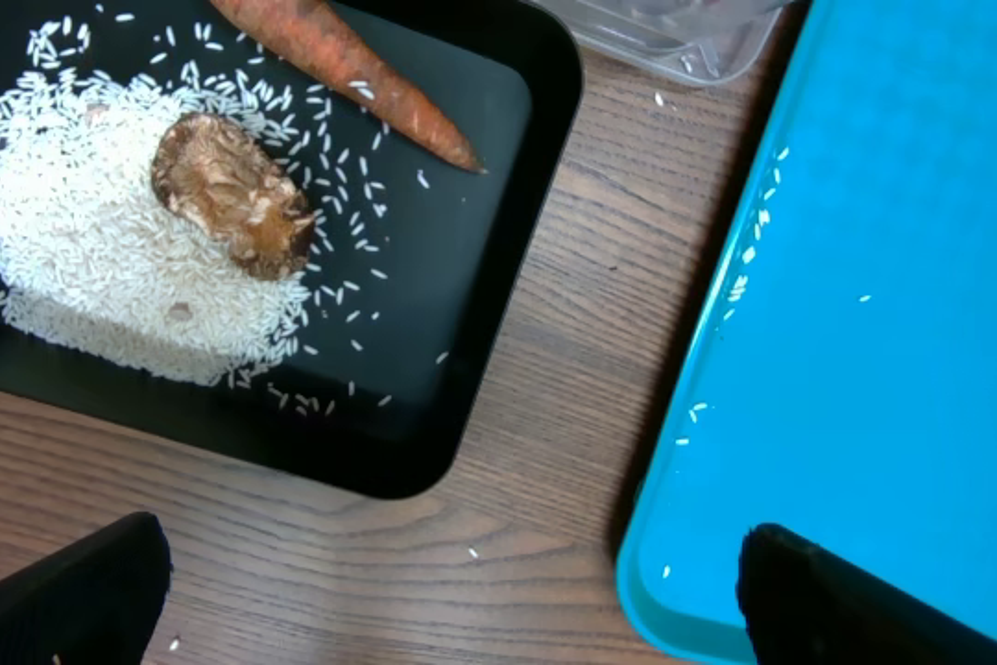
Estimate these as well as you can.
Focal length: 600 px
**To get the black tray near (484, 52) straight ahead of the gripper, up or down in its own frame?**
up

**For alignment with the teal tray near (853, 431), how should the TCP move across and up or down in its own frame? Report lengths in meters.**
0.190 m right and 0.094 m down

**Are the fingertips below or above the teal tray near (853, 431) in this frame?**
below

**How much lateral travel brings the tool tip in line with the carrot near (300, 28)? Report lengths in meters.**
0.056 m left

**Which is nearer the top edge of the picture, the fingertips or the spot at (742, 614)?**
the fingertips

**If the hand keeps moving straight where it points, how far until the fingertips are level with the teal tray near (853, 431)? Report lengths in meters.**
about 0.164 m

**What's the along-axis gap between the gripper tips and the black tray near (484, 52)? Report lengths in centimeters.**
about 19.3 cm

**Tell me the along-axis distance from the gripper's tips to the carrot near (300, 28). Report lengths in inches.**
about 6.7 in

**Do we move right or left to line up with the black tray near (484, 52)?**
right

